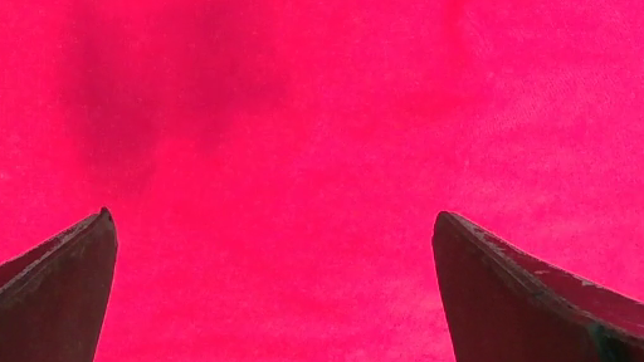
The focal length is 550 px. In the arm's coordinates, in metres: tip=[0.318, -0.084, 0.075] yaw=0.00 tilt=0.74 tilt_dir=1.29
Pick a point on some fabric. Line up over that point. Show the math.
Fabric: at (286, 54)
Spot straight below the gripper: (235, 181)
Error right in the image ≈ 0.020 m
Error up in the image ≈ 0.047 m
Image right, in the arm's axes = (cos(yaw), sin(yaw)) = (cos(0.00), sin(0.00)) = (1.000, 0.000)
Image up, in the arm's axes = (-sin(yaw), cos(yaw)) = (0.000, 1.000)
Move = error right × image right + error up × image up = 0.020 × (1.000, 0.000) + 0.047 × (0.000, 1.000) = (0.020, 0.047) m
Target = tip + move = (0.318, -0.084) + (0.020, 0.047) = (0.338, -0.037) m
Distance to move = √(0.020² + 0.047²) = 0.051 m
Lined up to begin with (within 0.02 m)? 0.051 ≥ 0.02, so no
